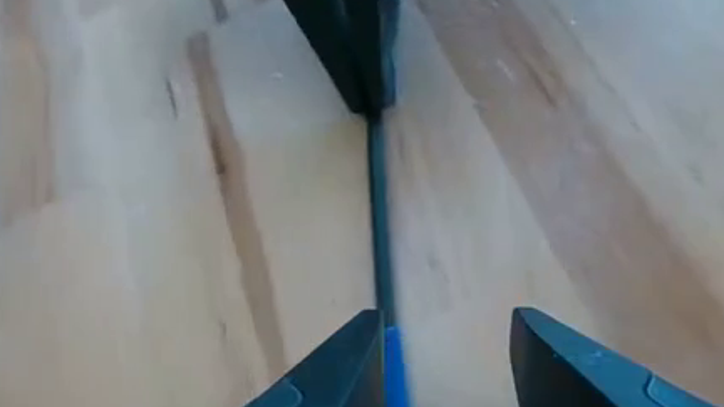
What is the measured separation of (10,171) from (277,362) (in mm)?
142

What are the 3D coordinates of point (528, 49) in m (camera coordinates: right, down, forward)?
(0.055, -0.050, 0.177)

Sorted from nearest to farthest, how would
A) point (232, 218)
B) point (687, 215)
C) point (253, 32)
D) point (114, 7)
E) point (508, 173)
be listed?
1. point (687, 215)
2. point (508, 173)
3. point (232, 218)
4. point (253, 32)
5. point (114, 7)

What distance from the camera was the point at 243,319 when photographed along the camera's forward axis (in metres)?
0.164

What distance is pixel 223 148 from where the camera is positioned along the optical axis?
19.6 cm

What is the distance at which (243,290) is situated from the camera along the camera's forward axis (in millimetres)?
168

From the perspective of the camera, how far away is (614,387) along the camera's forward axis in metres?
0.067

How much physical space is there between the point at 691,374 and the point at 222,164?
0.155 m

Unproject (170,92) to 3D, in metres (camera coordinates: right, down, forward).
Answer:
(-0.072, -0.042, 0.216)

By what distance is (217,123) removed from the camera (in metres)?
0.202

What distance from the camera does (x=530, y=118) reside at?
0.166 metres

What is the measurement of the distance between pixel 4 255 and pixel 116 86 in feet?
0.249

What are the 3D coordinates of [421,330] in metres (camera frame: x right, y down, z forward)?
(0.016, 0.035, 0.146)

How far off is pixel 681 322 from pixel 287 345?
0.105 meters

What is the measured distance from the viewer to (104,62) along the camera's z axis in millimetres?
234

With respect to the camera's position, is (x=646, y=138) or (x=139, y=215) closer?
(x=646, y=138)

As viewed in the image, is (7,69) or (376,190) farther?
(7,69)

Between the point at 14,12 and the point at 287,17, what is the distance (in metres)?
0.144

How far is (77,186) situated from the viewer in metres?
0.207

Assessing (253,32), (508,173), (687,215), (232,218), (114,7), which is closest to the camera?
(687,215)

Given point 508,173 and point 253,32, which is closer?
point 508,173

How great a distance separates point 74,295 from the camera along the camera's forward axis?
0.186 meters

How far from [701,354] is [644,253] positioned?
0.093 ft
